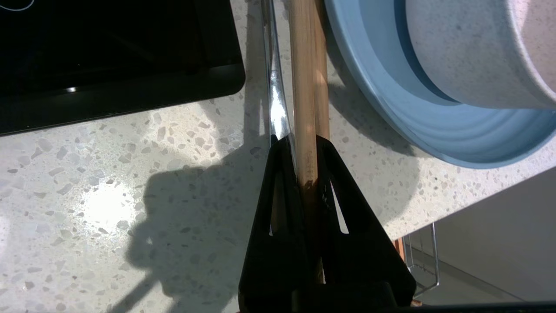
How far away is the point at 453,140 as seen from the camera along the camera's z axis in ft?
0.62

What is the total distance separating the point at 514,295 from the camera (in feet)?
1.78

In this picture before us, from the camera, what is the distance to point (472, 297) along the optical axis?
2.094 feet
